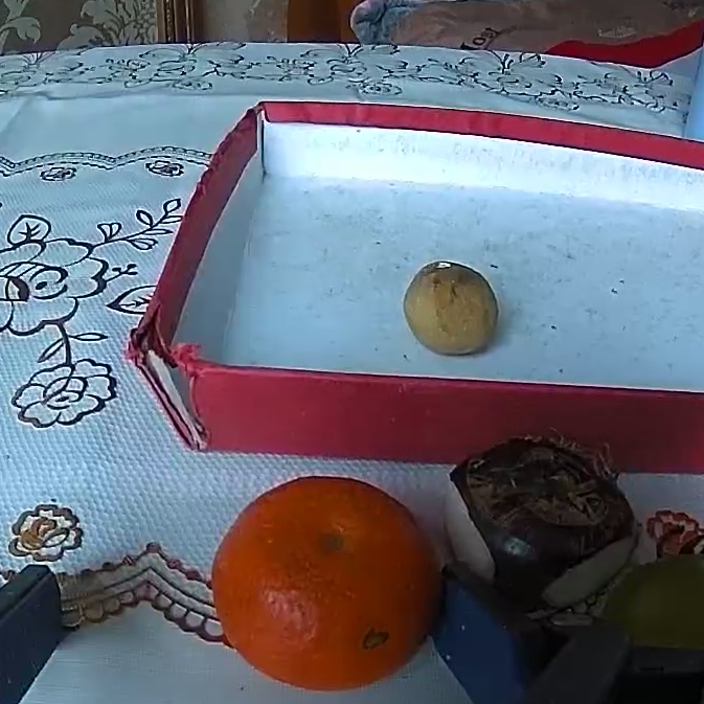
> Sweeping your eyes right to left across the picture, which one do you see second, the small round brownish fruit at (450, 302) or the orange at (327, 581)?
the orange
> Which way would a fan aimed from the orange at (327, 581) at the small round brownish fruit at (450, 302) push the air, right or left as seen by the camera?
right
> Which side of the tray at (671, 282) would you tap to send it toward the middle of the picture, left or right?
right
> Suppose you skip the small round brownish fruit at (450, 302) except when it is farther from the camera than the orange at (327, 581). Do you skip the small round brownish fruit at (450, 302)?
no
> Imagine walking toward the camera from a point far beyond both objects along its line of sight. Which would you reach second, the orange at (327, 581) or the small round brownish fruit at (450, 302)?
the orange
